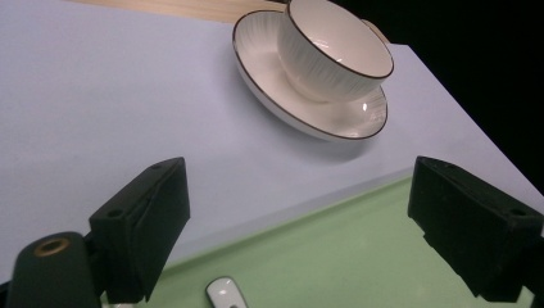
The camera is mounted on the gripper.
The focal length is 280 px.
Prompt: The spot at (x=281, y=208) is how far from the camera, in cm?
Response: Maybe 21.5 cm.

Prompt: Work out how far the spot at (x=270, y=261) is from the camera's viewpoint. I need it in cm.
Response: About 18.2 cm.

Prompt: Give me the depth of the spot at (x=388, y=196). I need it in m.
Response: The depth is 0.267 m.

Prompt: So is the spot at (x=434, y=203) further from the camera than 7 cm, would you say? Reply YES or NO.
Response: YES

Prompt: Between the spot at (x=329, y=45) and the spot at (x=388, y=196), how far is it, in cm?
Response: Roughly 17.2 cm in a straight line.

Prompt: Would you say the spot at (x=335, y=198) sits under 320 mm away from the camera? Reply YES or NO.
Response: YES

